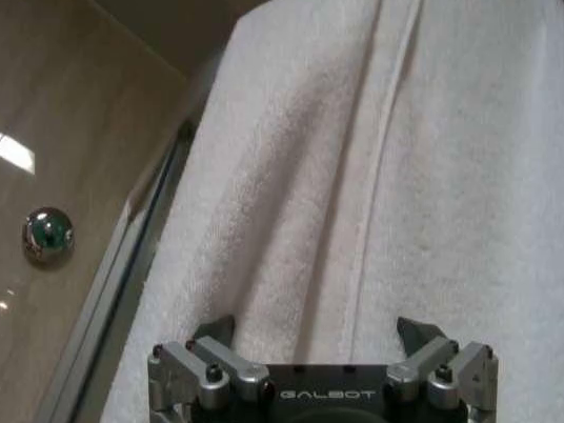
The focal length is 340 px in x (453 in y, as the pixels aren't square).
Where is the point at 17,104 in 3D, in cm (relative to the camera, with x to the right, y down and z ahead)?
(-58.2, -17.6, 78.0)

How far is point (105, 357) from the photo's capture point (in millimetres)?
413

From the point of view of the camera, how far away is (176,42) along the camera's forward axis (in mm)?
923

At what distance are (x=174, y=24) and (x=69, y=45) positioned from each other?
0.253 meters

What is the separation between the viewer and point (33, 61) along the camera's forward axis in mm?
816

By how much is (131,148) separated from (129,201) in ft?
0.386

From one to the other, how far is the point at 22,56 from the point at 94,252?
0.375 m

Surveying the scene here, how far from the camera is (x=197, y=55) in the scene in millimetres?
929

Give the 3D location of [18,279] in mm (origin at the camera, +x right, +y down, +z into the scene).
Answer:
(-526, 102, 706)

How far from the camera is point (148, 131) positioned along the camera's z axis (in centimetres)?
91.5

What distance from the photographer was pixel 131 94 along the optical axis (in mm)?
914

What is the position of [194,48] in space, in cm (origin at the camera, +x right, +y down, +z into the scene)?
(-23.1, -32.5, 92.1)

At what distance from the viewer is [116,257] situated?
2.543 feet

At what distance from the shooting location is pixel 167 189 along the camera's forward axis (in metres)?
0.497

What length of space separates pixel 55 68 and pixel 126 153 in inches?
8.35

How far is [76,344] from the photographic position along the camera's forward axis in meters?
0.710

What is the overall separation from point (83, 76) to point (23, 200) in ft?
0.884

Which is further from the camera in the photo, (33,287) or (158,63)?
(158,63)

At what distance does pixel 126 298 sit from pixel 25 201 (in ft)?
1.540

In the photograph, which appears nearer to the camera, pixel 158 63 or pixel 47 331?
pixel 47 331
